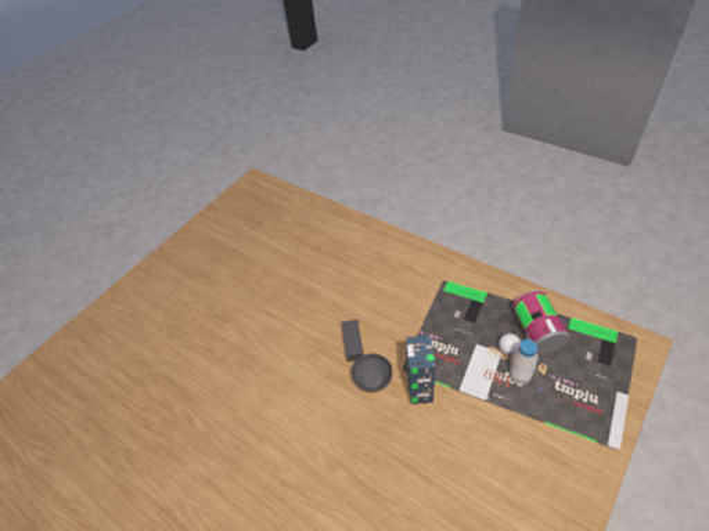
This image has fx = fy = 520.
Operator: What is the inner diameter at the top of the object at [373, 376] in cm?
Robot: 7.9 cm.
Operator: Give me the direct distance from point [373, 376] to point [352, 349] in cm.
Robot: 7.0 cm.
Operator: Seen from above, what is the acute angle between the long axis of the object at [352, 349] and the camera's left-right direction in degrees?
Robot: 82 degrees.
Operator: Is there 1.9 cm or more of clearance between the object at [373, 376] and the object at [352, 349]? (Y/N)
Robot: N.
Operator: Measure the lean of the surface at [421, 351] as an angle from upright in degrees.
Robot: 90 degrees.
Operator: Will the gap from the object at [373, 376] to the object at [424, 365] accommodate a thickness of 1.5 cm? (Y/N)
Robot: Y.
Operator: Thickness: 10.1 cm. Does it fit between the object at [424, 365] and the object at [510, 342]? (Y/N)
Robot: Y.
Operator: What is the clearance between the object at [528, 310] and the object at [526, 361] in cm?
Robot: 2.6 cm.
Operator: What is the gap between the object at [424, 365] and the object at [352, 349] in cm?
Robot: 9.4 cm.
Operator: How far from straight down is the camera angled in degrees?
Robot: 41 degrees.
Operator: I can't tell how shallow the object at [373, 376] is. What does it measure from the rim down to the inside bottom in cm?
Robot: 3.2 cm.
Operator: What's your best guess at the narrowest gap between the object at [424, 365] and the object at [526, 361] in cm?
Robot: 15.5 cm.
